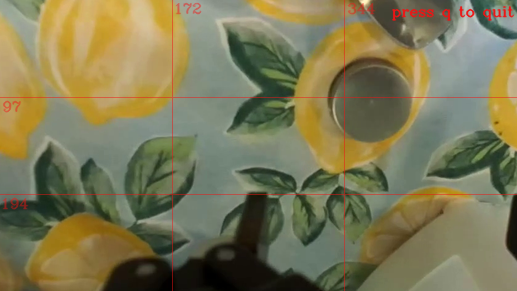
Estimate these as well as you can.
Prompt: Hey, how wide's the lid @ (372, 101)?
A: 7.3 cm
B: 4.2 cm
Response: B

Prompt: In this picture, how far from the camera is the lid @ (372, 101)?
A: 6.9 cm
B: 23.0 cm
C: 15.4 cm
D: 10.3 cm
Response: B

